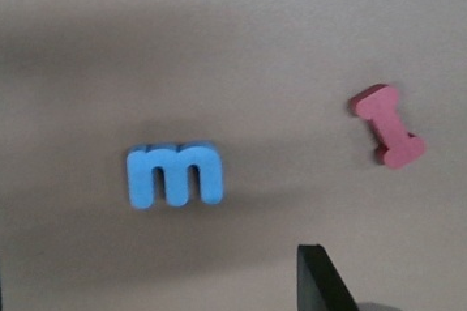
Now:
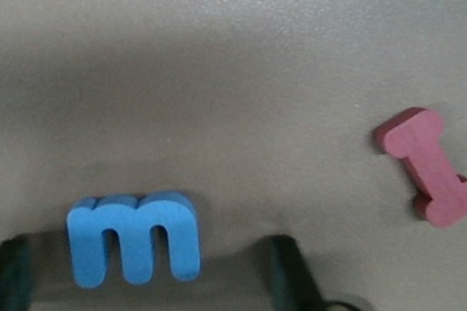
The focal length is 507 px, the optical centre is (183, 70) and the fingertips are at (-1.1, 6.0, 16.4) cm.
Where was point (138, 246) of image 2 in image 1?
[178, 179]
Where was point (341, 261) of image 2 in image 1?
[322, 193]
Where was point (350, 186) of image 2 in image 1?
[331, 139]
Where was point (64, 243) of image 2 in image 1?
[108, 175]
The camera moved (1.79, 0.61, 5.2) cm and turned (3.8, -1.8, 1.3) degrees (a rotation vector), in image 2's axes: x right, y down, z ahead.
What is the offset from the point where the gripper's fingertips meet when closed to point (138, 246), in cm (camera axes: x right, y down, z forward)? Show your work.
Match in image 1: (178, 179)
Lens distortion: small
With the camera's turn undone = (178, 179) rotated by (-3.8, 1.8, -1.3) degrees = (197, 215)
Parallax in x = 197 - 138 = 59 px
Pixels from centre = 197 - 183 = 14 px
Depth = (focal length × move right - pixels from centre × move ahead) / parallax = (507 × 1.79 - 14 × 5.2) / 59 = (907.53 - 72.8) / 59 = 834.73 / 59 = 14.1 cm
Right of the camera = (x - centre x) × depth / focal length = (138 - 183) × 14.1 / 507 = -1.3 cm
Down from the camera = (y - centre y) × depth / focal length = (246 - 70) × 14.1 / 507 = 4.9 cm
From the fingertips = (right, down, depth) - fingertips = (-1.3, 4.9, 14.1) - (-1.1, 6.0, 16.4) = (-0.2, -1.1, -2.3) cm
If I closed now, would that point be between the fingertips? maybe
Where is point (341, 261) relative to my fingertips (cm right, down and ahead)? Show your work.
Match in image 1: (322, 193)
Lens distortion: small
With the camera's turn undone = (322, 193) rotated by (-3.8, 1.8, -1.3) degrees = (345, 227)
Parallax in y = 227 - 261 = -34 px
Pixels from centre = 227 - 70 = 157 px
Depth = (focal length × move down - pixels from centre × move ahead) / parallax = (507 × 0.61 - 157 × 5.2) / (-34) = (309.27 - 816.4) / (-34) = -507.13 / (-34) = 14.9 cm
Right of the camera = (x - centre x) × depth / focal length = (341 - 183) × 14.9 / 507 = 4.6 cm
Down from the camera = (y - centre y) × depth / focal length = (261 - 70) × 14.9 / 507 = 5.6 cm
From the fingertips = (right, down, depth) - fingertips = (4.6, 5.6, 14.9) - (-1.1, 6.0, 16.4) = (5.7, -0.4, -1.5) cm
If I closed now, would that point be between the fingertips? no
